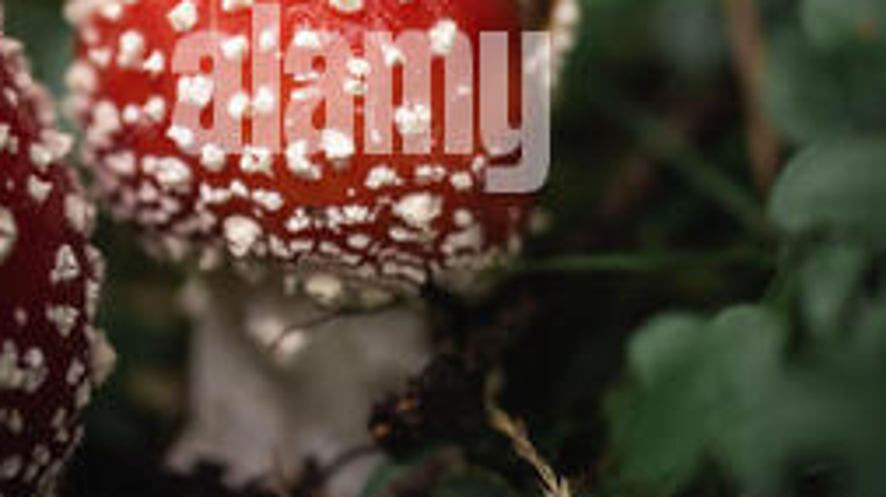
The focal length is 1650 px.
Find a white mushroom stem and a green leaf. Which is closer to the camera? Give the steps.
White mushroom stem: pixel (288, 379), depth ≈ 24.4 cm
Green leaf: pixel (695, 393), depth ≈ 16.7 cm
Compare the depths: 16.7 < 24.4
Answer: green leaf
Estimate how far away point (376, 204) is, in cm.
20.6
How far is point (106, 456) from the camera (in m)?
0.25
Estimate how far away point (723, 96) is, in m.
0.29
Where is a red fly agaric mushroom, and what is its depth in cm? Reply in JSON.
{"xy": [309, 36], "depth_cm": 20.3}
